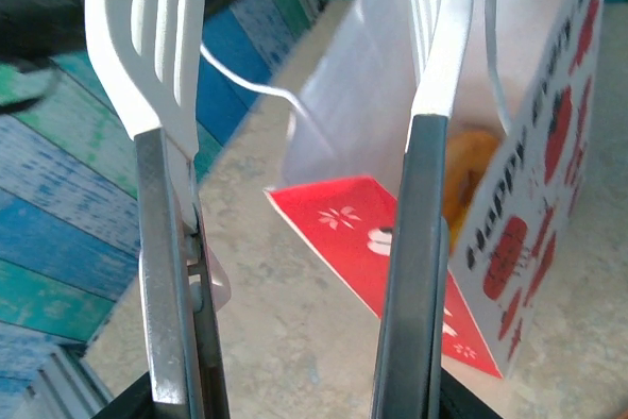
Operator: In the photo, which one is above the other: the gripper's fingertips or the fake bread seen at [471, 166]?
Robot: the fake bread seen at [471, 166]
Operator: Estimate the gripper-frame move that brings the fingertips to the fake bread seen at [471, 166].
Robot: right 15.9 cm, down 4.7 cm, forward 29.1 cm
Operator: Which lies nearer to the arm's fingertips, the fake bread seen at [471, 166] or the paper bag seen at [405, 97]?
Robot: the paper bag
